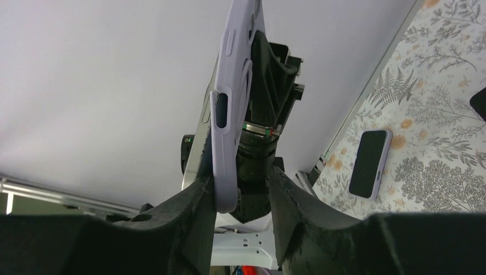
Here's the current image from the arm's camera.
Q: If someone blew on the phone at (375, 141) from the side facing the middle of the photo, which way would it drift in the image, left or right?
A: Right
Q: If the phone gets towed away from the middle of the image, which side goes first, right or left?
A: Right
